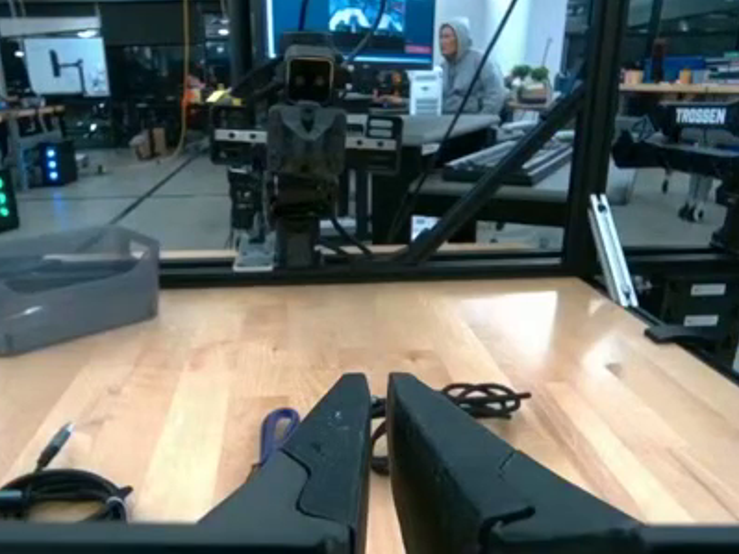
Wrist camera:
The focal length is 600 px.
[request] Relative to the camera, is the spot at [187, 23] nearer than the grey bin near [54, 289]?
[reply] No.
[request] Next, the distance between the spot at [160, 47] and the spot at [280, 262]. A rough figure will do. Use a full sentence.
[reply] The distance from the spot at [160, 47] to the spot at [280, 262] is 5.4 m.
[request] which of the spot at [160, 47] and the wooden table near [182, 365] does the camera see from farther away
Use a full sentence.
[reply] Measured from the camera, the farther of the spot at [160, 47] and the wooden table near [182, 365] is the spot at [160, 47].
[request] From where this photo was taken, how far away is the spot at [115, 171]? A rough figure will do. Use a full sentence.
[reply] The spot at [115, 171] appears at a camera distance of 6.0 m.
